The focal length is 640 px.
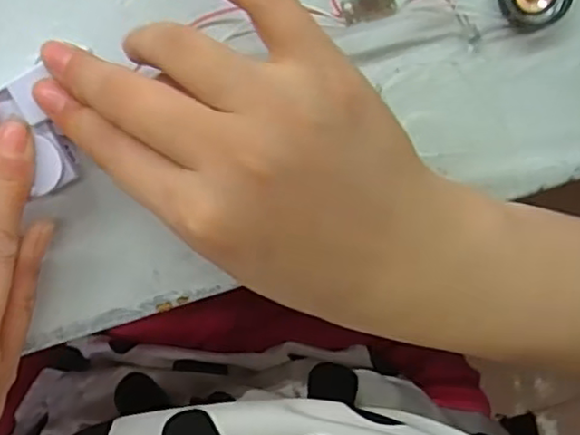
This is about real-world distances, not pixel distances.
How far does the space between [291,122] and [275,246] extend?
3.6 centimetres

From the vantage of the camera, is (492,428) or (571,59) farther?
(492,428)

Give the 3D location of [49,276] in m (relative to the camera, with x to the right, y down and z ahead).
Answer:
(-0.097, 0.024, 0.254)

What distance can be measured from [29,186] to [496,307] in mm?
163

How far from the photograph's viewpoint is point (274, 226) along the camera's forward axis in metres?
0.183

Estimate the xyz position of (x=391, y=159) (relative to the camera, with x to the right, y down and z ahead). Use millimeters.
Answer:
(31, -18, 198)

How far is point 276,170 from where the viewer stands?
17.9cm

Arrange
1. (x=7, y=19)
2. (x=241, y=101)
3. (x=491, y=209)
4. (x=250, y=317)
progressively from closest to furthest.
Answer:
(x=241, y=101)
(x=491, y=209)
(x=7, y=19)
(x=250, y=317)

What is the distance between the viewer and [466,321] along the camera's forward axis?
0.684 ft

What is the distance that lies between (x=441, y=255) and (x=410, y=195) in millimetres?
21

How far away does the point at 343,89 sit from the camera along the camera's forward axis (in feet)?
0.612

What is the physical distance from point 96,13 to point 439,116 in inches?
5.39

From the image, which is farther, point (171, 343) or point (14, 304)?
point (171, 343)

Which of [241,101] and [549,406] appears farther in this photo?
[549,406]

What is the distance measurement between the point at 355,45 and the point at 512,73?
6.0 cm

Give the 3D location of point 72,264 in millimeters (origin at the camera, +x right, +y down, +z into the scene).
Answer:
(-87, 19, 255)

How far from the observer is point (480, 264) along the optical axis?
8.09 inches

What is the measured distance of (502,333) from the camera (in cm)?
21.0

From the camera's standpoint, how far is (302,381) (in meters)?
0.342

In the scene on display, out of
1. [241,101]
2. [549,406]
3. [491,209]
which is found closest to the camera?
[241,101]

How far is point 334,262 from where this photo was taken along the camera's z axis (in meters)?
0.196

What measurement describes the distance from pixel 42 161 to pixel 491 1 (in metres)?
0.174

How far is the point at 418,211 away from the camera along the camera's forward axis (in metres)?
0.202
